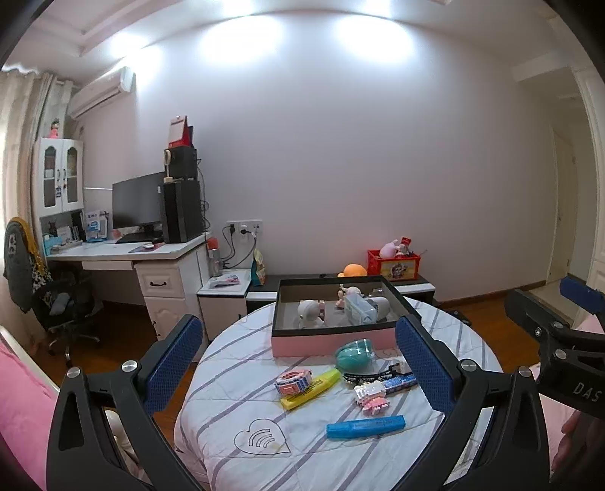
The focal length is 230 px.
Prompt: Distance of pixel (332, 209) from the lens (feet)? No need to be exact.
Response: 5

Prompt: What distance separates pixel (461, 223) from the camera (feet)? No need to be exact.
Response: 5

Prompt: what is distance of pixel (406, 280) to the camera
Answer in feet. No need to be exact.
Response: 5

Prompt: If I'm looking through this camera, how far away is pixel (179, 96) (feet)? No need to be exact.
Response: 4

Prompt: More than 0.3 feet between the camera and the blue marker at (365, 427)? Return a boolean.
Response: True

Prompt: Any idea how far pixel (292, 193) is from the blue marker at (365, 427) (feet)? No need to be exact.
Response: 5

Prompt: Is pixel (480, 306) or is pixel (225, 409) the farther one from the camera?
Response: pixel (480, 306)

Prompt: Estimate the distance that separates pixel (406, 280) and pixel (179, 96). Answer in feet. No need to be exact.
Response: 7

